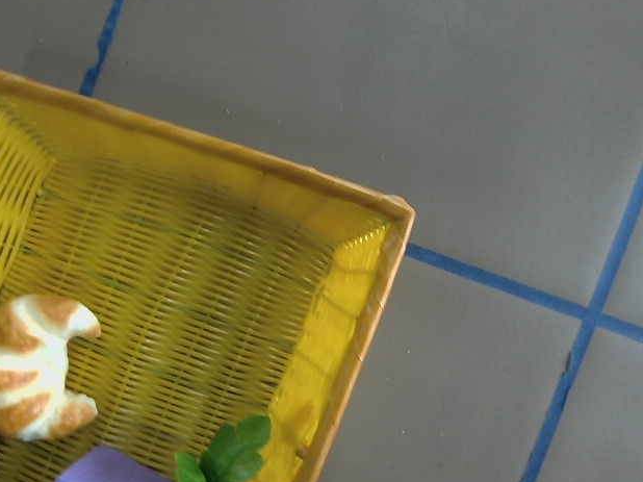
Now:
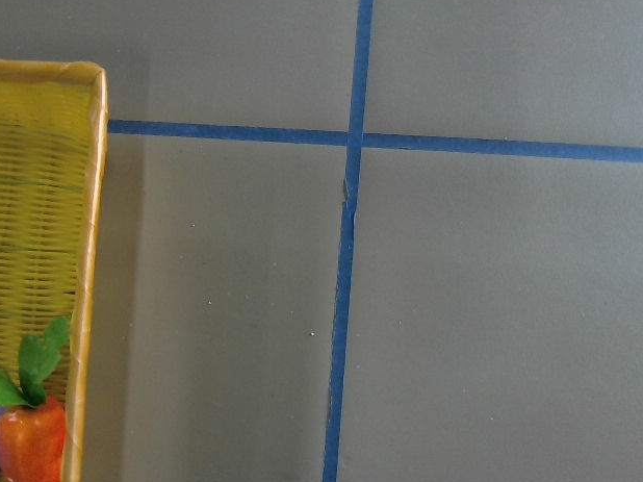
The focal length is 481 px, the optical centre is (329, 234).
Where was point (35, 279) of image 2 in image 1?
[236, 361]
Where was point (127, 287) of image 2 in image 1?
hidden
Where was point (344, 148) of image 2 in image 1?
[579, 322]
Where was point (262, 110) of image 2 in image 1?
[509, 261]
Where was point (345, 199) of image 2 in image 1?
[566, 371]
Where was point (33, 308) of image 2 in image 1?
[228, 390]
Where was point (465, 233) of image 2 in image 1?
out of view
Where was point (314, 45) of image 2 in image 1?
[579, 213]
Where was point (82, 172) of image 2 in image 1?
[317, 270]
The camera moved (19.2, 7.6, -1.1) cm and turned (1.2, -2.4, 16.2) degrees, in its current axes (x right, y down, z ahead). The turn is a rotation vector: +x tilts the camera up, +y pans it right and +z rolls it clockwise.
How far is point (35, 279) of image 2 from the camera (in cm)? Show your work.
In image 1: (236, 361)
Lens distortion: small
With the camera's turn undone = (236, 361) rotated by (-1.2, 2.4, -16.2) degrees = (296, 389)
Parallax in x = 296 − 35 = 261 px
Pixels from centre = 296 − 329 = -33 px
Depth = (focal length × move right − pixels from centre × move ahead) ÷ parallax = (481 × 19.2 − (-33) × (-1.1)) ÷ 261 = (9235.2 − 36.3) ÷ 261 = 9198.9 ÷ 261 = 35.2 cm
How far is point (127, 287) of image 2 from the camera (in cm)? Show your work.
In image 1: hidden, so can't triangulate
Depth by eye ≈ 35.2 cm
